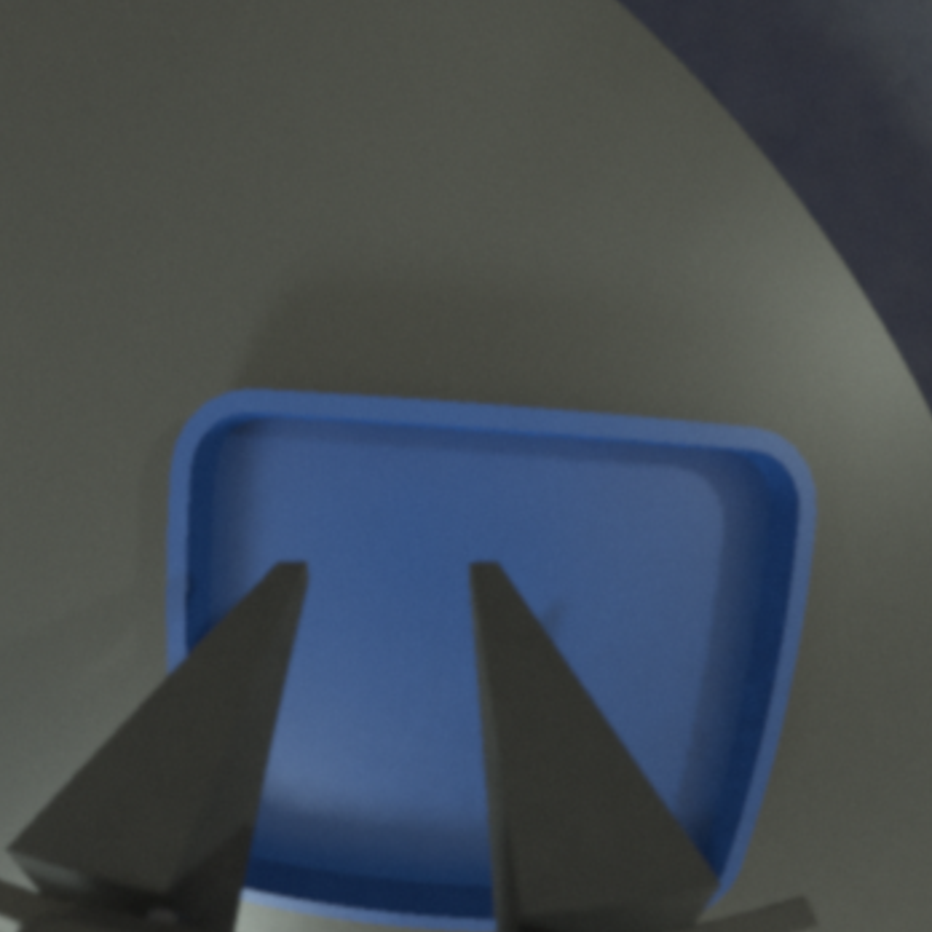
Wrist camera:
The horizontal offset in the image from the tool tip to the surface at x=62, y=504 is 14.1 cm to the left.
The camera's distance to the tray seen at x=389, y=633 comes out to 21.0 cm.
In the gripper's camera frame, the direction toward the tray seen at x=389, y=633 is down.
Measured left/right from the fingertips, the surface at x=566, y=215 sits 6.1 cm to the right.
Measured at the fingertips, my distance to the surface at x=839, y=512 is 18.4 cm.
